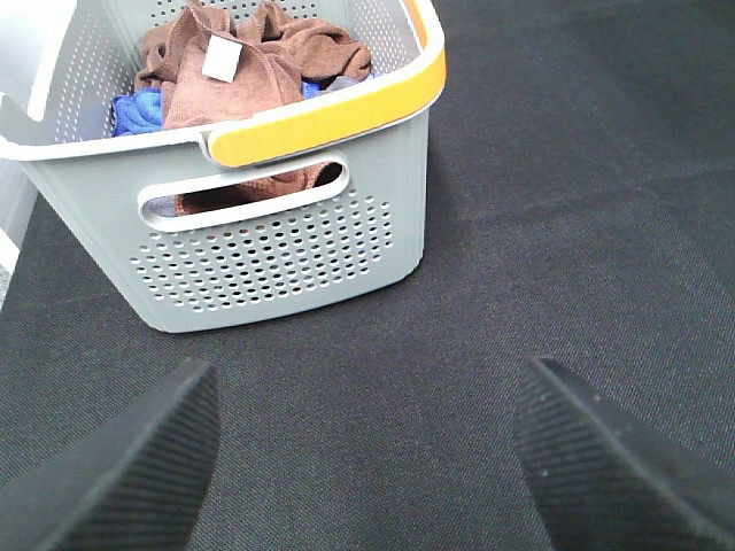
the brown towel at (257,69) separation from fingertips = 42.8 centimeters
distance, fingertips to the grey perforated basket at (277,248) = 26.1 centimeters
